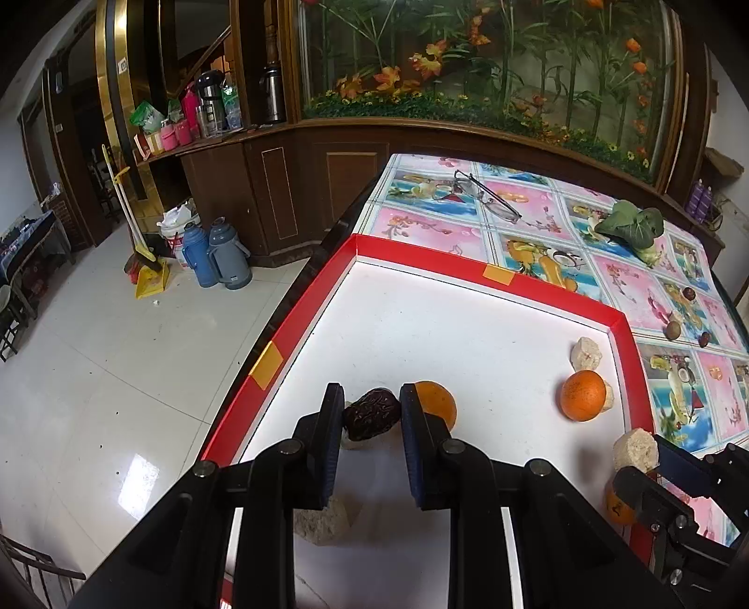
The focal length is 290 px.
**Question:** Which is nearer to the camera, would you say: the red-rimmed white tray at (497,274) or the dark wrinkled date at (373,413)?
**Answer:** the dark wrinkled date

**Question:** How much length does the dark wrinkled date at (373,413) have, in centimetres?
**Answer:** 2.5 centimetres

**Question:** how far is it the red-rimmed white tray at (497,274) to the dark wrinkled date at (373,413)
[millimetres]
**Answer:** 154 millimetres

